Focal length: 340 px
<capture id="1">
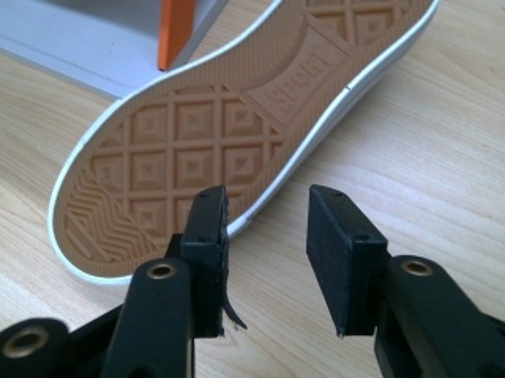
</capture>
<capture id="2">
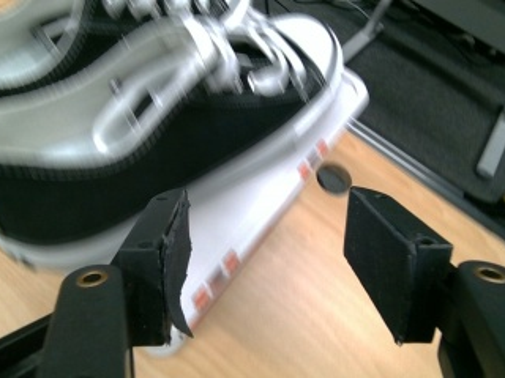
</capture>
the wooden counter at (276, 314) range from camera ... 353 mm.
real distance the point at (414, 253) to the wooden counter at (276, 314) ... 305 mm.
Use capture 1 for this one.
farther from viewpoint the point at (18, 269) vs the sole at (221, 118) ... The point at (18, 269).
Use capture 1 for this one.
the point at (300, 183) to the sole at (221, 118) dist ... 72 mm.
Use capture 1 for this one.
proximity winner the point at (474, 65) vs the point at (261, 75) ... The point at (261, 75).
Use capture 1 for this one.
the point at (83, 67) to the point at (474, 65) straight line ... 275 mm.
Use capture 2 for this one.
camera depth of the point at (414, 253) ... 71 mm.
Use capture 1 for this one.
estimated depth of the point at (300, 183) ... 216 mm.
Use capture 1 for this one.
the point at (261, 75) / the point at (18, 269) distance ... 189 mm.
